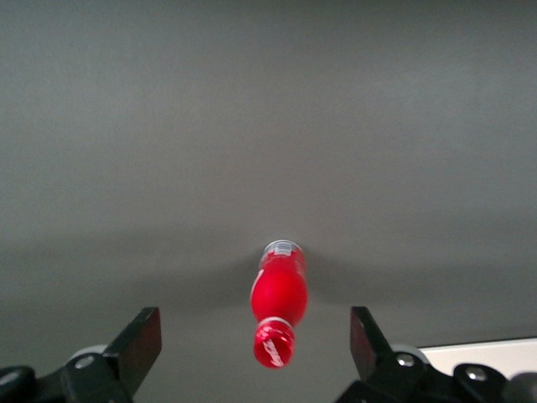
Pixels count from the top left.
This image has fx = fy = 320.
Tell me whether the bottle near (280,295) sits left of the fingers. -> no
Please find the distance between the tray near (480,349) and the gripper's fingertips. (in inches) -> 15.1 inches
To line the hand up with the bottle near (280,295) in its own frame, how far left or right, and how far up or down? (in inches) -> right by 0.6 inches, down by 1.4 inches
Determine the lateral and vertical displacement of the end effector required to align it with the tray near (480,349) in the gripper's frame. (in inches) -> right by 10.5 inches, down by 6.3 inches
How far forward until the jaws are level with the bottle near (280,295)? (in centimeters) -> 10.3 centimeters
